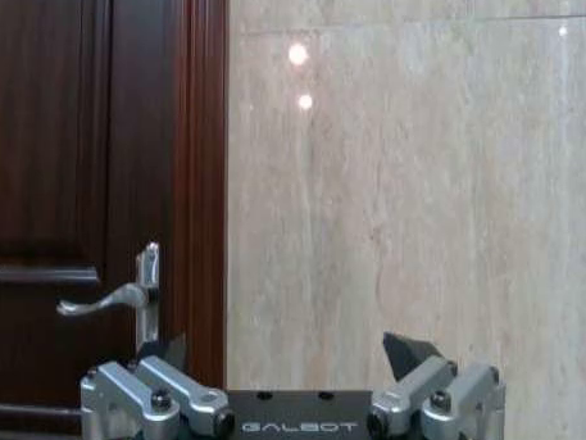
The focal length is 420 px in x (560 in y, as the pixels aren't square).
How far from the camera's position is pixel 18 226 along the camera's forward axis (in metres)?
0.52

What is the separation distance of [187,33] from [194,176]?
0.355ft

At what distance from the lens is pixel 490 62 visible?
40.2 centimetres

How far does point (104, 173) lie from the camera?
20.19 inches

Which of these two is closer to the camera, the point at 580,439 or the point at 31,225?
the point at 580,439

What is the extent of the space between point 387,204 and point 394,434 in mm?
290

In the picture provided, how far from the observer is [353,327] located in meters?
0.40

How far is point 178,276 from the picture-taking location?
0.40 metres

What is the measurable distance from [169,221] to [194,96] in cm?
9.6

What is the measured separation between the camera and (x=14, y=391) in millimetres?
510

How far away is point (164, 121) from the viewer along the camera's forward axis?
1.674ft

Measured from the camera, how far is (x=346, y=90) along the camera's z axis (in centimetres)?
40.8

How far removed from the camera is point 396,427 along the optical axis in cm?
12.4

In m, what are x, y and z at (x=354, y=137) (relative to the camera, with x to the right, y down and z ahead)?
(0.059, -0.060, 0.406)

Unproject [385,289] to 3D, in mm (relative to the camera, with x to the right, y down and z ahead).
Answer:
(86, 49, 399)

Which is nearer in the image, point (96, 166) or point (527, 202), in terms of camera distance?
point (527, 202)

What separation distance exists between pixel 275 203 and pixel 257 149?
44 millimetres

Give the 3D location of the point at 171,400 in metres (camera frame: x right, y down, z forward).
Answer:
(-0.036, 0.040, 0.120)

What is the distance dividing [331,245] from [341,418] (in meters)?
0.28

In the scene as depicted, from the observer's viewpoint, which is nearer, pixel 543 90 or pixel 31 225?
pixel 543 90

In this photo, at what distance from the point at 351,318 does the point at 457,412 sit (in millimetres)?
274
